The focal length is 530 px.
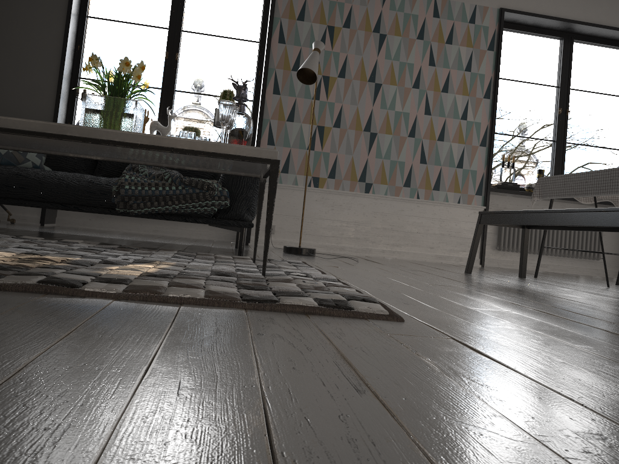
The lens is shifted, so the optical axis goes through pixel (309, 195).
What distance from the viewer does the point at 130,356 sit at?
2.67 feet

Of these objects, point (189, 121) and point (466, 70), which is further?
point (189, 121)

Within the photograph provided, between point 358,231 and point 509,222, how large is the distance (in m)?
1.87

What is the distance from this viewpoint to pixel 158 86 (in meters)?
35.2

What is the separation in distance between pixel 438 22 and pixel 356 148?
1.54 meters

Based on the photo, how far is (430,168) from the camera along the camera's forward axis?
5.26 metres

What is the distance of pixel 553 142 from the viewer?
573 centimetres

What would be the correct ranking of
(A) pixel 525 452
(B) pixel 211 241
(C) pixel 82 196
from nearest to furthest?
(A) pixel 525 452 < (C) pixel 82 196 < (B) pixel 211 241

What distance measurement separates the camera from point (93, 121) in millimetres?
2218

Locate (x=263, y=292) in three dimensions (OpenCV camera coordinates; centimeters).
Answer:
(-13, 28, 155)

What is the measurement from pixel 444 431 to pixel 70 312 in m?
0.80

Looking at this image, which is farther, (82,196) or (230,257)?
(82,196)

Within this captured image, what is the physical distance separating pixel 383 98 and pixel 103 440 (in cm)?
494

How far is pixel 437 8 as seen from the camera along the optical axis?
17.5ft

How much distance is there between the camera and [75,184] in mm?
3143

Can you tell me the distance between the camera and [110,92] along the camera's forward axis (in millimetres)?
2304

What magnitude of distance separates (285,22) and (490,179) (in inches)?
99.4

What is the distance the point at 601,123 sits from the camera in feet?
131

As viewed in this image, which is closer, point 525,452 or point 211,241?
point 525,452

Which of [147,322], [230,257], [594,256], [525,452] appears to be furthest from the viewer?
[594,256]

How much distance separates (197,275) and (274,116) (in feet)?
11.2

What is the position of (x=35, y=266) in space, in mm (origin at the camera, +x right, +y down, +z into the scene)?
(-827, 215, 1614)

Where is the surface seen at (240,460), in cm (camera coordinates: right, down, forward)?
(-6, 25, 50)
